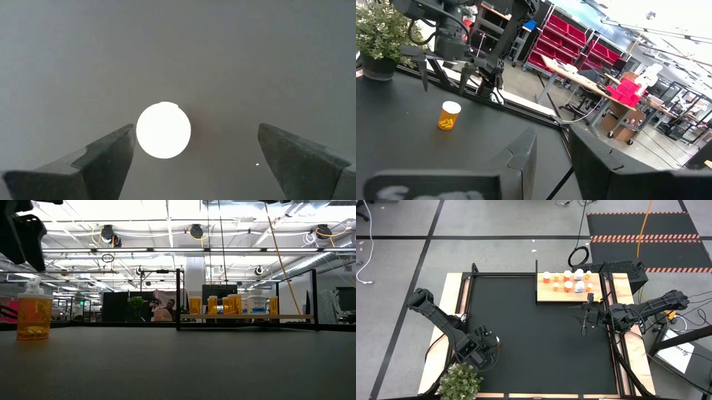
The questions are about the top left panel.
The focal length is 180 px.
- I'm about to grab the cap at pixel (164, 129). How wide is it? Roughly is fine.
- 5cm
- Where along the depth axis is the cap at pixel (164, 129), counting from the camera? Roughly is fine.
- 16cm
